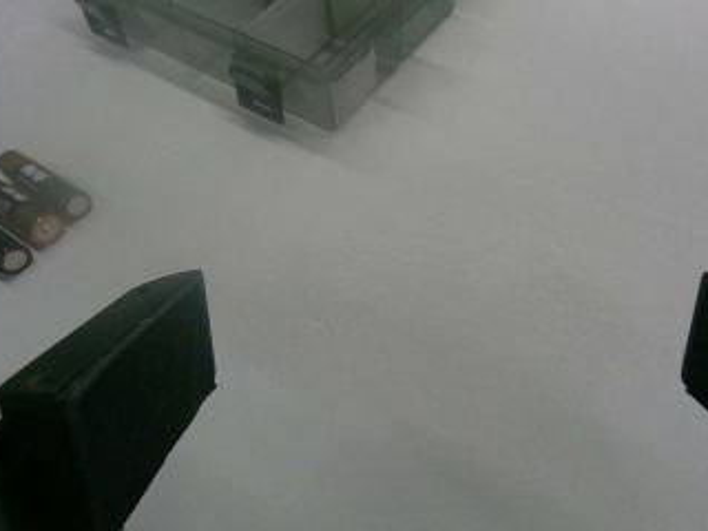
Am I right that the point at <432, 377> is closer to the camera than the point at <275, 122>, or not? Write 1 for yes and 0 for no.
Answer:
1
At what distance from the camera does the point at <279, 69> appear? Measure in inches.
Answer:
~8.8in
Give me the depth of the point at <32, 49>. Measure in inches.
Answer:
~11.9in
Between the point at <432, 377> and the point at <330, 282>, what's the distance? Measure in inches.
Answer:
~2.3in
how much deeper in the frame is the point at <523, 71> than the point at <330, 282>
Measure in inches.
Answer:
~2.2in
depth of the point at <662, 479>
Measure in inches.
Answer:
~6.0in
